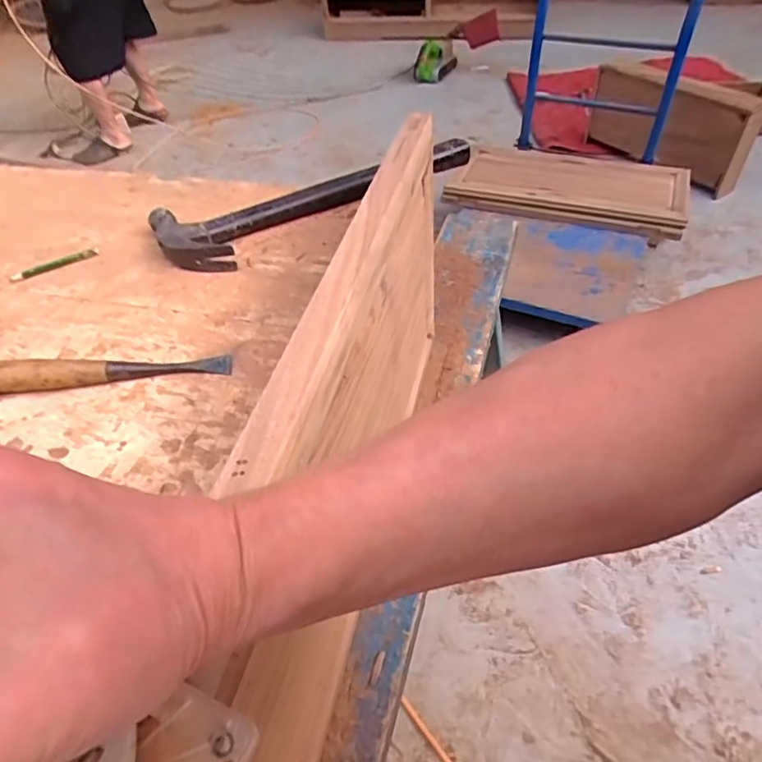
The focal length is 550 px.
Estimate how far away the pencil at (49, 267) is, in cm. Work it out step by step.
Opposite edges: (9, 279), (98, 250)
Real span across the view ≈ 10.4 cm
Apparent span = sqrt((98 - 9)^2 + (279 - 250)^2) = 94 px
Distance = focal length * real span / apparent span = 550 * 10.4 / 94 = 60.9 cm
